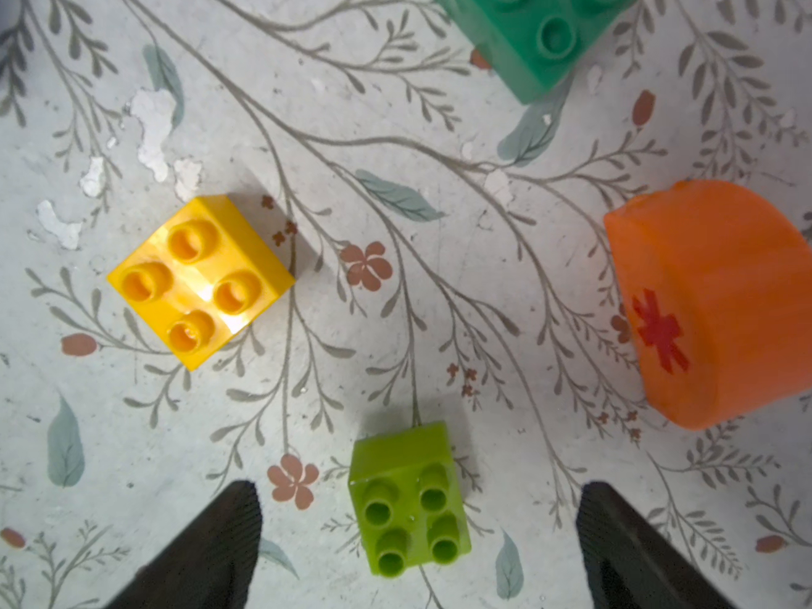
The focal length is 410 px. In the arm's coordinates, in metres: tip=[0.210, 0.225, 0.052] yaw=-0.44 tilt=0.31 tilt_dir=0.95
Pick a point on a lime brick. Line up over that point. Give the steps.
Lime brick: at (406, 499)
Where the gripper would land: (413, 411)
Error right in the image ≈ -0.003 m
Error up in the image ≈ -0.017 m
Image right, in the arm's axes = (cos(yaw), sin(yaw)) = (cos(-0.44), sin(-0.44)) = (0.905, -0.426)
Image up, in the arm's axes = (-sin(yaw), cos(yaw)) = (0.426, 0.905)
Move = error right × image right + error up × image up = -0.003 × (0.905, -0.426) + (-0.017) × (0.426, 0.905) = (-0.010, -0.014) m
New position = tip + move = (0.210, 0.225) + (-0.010, -0.014) = (0.200, 0.211) m
Distance to move = √((-0.010)² + (-0.014)²) = 0.017 m
Lined up before moving (within 0.02 m)? 0.017 < 0.02, so yes
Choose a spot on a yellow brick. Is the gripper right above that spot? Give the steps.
Yellow brick: at (200, 281)
Where the gripper would land: (413, 411)
Error right in the image ≈ -0.057 m
Error up in the image ≈ 0.045 m
Image right, in the arm's axes = (cos(yaw), sin(yaw)) = (cos(-0.44), sin(-0.44)) = (0.905, -0.426)
Image up, in the arm's axes = (-sin(yaw), cos(yaw)) = (0.426, 0.905)
Move = error right × image right + error up × image up = -0.057 × (0.905, -0.426) + 0.045 × (0.426, 0.905) = (-0.032, 0.065) m
New position = tip + move = (0.210, 0.225) + (-0.032, 0.065) = (0.178, 0.290) m
Distance to move = √((-0.032)² + 0.065²) = 0.072 m
Lined up (within 0.02 m)? 0.072 ≥ 0.02, so no
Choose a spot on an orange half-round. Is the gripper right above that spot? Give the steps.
Orange half-round: at (727, 300)
Where the gripper would land: (413, 411)
Error right in the image ≈ 0.073 m
Error up in the image ≈ 0.043 m
Image right, in the arm's axes = (cos(yaw), sin(yaw)) = (cos(-0.44), sin(-0.44)) = (0.905, -0.426)
Image up, in the arm's axes = (-sin(yaw), cos(yaw)) = (0.426, 0.905)
Move = error right × image right + error up × image up = 0.073 × (0.905, -0.426) + 0.043 × (0.426, 0.905) = (0.084, 0.008) m
New position = tip + move = (0.210, 0.225) + (0.084, 0.008) = (0.294, 0.233) m
Distance to move = √(0.084² + 0.008²) = 0.084 m
Lined up (within 0.02 m)? 0.084 ≥ 0.02, so no
